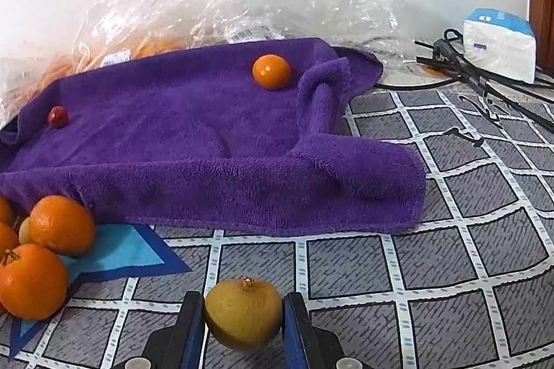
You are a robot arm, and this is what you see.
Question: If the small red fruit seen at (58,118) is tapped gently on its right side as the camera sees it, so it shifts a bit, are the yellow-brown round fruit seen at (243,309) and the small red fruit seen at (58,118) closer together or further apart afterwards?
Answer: Further apart.

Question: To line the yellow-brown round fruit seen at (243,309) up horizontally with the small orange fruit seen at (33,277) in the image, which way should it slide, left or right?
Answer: Left.

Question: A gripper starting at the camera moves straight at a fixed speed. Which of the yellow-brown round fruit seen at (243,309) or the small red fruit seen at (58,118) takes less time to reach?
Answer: The yellow-brown round fruit.

